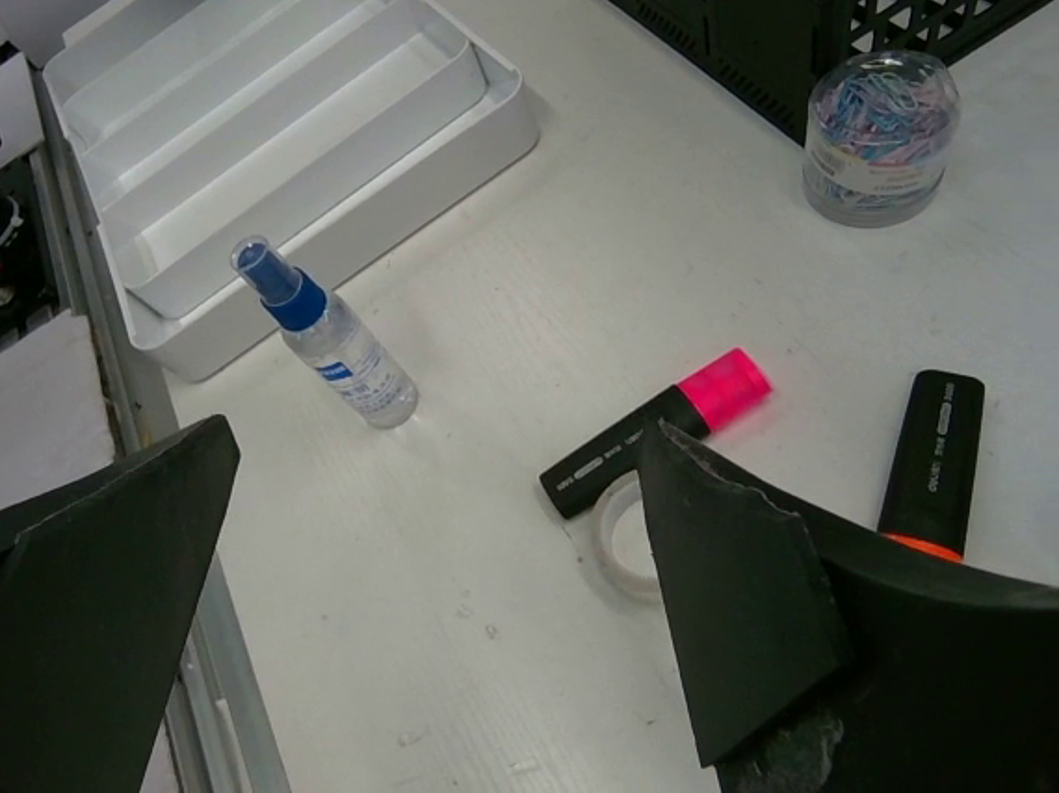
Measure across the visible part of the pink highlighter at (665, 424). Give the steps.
Physical size ≈ 10.4 cm
Opposite edges: (548, 496), (758, 369)
Size in the image = √((758 − 548)² + (496 − 369)²) = 245 px
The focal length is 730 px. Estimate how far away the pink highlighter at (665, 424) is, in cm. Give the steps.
Depth = focal length × physical size / size in the image = 730 × 10.4 / 245 = 31.0 cm
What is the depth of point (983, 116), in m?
0.347
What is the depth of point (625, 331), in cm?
35.6
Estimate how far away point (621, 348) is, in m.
0.352
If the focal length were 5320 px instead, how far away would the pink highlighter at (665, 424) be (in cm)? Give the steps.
Depth = focal length × physical size / size in the image = 5320 × 10.4 / 245 = 225.8 cm
